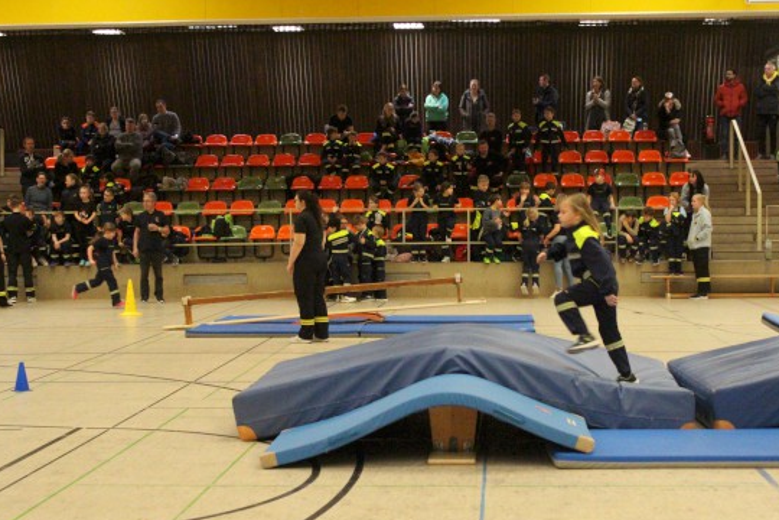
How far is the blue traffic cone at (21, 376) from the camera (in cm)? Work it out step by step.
Opposite edges: (21, 361), (21, 392)
Real size ~ 29.4 cm
Apparent size = 392 - 361 = 31 px
Focal length ~ 940 px
Distance = focal length * real size / apparent size = 940 * 29.4 / 31 = 891.5 cm
